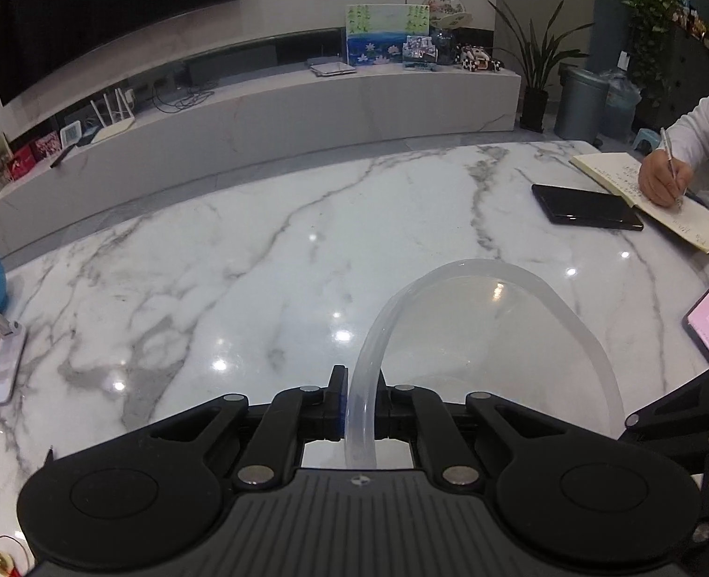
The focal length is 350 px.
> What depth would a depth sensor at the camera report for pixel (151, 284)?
About 32.8 cm.
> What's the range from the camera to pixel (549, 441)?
Roughly 6.3 cm from the viewpoint.
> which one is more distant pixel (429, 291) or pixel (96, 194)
It's pixel (96, 194).
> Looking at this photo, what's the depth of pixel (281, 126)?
About 124.5 cm from the camera.
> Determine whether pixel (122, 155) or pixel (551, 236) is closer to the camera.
It looks like pixel (551, 236) is nearer.
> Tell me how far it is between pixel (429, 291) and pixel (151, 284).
About 29.4 cm.
